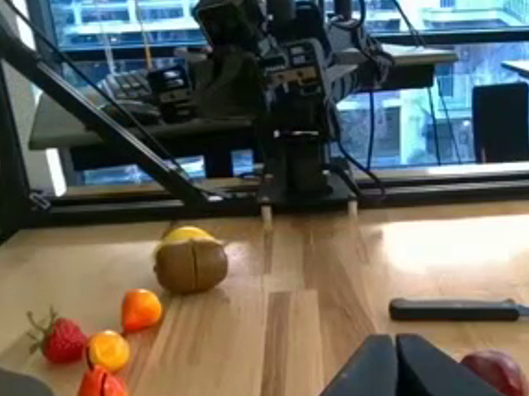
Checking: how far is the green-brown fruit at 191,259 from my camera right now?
54.4 cm
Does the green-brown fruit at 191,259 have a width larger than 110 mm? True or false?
False
